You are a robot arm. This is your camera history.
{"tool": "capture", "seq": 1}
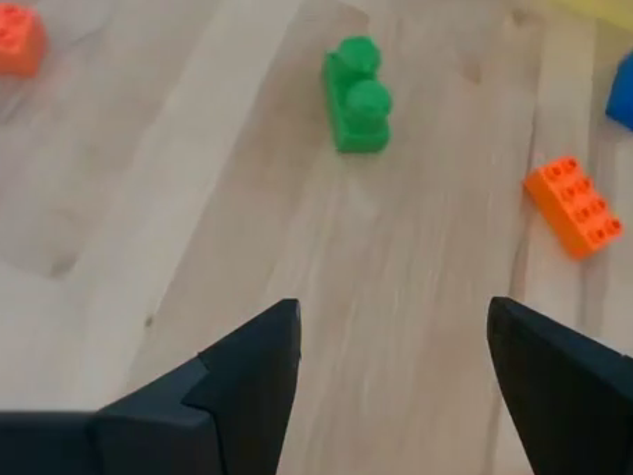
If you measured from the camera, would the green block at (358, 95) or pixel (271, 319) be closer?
pixel (271, 319)

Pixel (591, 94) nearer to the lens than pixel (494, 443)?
nope

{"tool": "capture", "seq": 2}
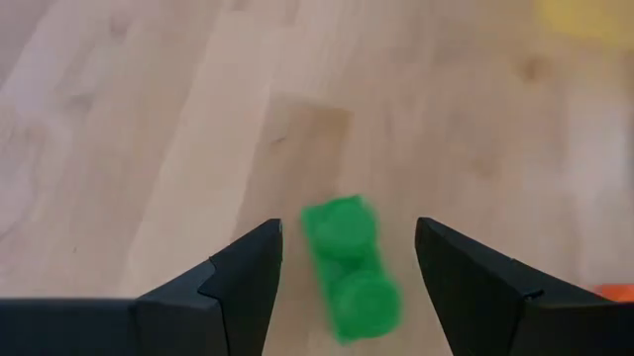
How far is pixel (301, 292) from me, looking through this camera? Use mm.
159 mm

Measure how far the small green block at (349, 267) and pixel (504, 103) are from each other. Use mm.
154 mm

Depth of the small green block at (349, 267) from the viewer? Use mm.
136 mm

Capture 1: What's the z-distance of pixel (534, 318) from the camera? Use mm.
88 mm

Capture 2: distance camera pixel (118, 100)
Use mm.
174 mm

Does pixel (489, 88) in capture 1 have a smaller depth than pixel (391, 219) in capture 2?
nope

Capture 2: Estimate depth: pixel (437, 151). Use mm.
190 mm

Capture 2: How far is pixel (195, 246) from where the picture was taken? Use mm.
158 mm

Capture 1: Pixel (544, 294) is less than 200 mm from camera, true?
nope

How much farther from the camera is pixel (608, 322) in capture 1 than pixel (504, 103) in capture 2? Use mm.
68 mm

